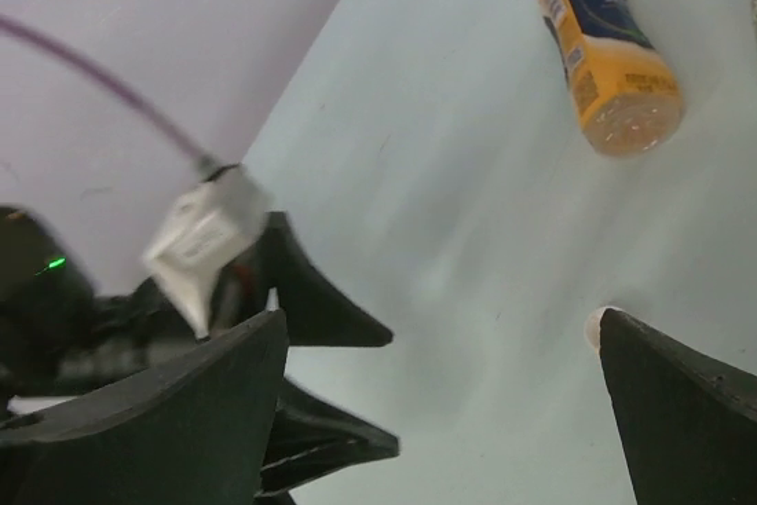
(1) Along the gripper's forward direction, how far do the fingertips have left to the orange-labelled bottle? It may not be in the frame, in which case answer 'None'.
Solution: about 10.5 inches
